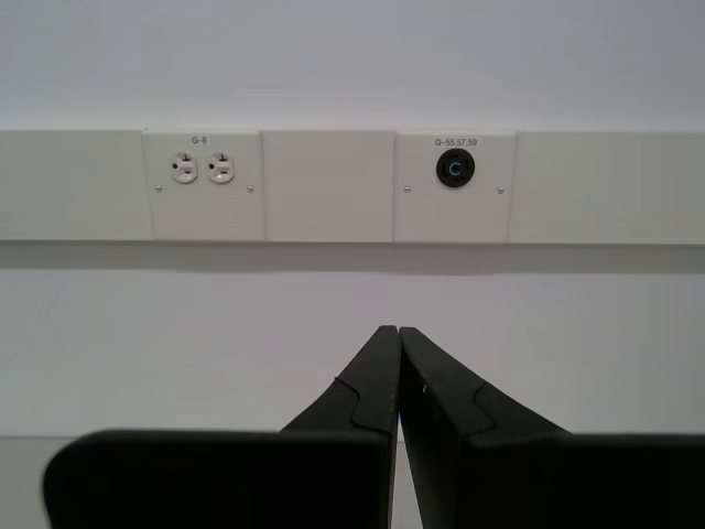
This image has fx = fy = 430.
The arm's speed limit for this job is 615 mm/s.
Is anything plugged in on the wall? No, nothing is plugged in.
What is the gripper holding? The gripper isn't holding anything.
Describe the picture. A black gripper points at a pale wall with a beige raceway carrying two white outlets and a round black socket.
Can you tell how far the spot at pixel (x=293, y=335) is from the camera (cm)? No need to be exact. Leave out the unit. 56
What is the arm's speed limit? 615 mm/s
